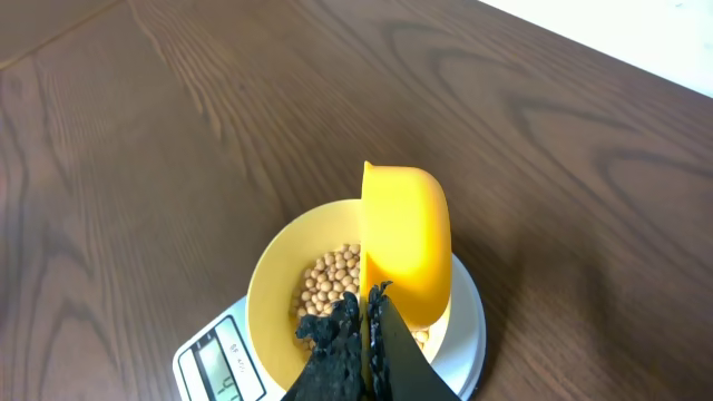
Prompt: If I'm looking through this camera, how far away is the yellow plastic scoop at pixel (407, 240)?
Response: Approximately 4.6 inches

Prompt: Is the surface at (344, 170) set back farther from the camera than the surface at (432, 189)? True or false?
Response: True

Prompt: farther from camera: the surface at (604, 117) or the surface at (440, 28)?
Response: The surface at (440, 28)

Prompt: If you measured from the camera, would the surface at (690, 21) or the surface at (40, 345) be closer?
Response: The surface at (690, 21)

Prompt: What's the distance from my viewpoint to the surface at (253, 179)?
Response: Approximately 14.8 inches

